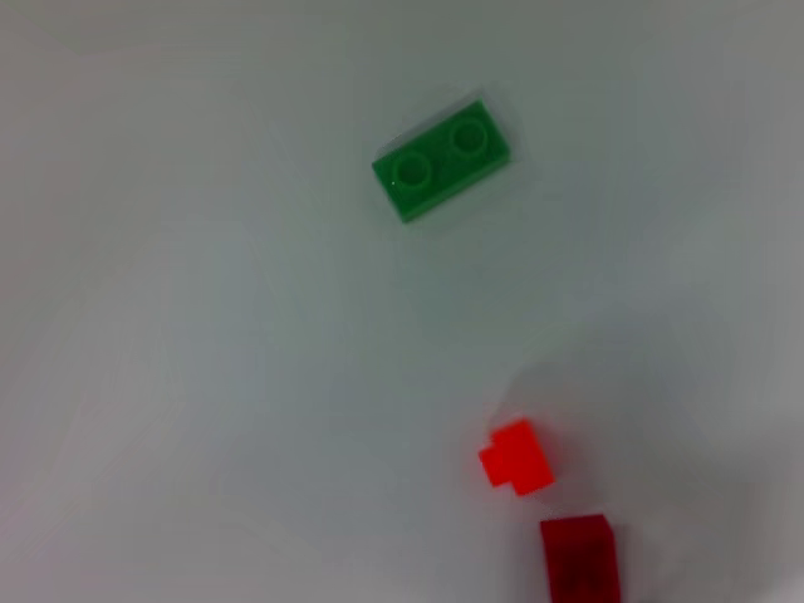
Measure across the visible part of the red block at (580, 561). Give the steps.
Actual span ≈ 1.6 cm
Edge pixels: (547, 565), (616, 557)
Span in pixels = √((616 - 547)² + (565 - 557)²) = 69 px
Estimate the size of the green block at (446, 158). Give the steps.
Actual span ≈ 3.4 cm
Edge pixels: (387, 194), (498, 128)
Span in pixels = √((498 - 387)² + (194 - 128)²) = 129 px
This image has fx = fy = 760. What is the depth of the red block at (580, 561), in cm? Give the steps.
Distance = focal length × actual span / span in pixels = 760 × 1.6 / 69 = 17.6 cm
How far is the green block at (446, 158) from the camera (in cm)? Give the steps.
Distance = focal length × actual span / span in pixels = 760 × 3.4 / 129 = 20.0 cm
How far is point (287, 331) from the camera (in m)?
0.202
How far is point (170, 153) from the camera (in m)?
0.208
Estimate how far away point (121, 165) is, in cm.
20.9
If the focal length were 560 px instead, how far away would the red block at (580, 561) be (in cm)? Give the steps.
Distance = focal length × actual span / span in pixels = 560 × 1.6 / 69 = 13.0 cm
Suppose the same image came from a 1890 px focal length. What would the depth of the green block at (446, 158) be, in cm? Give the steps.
Distance = focal length × actual span / span in pixels = 1890 × 3.4 / 129 = 49.8 cm
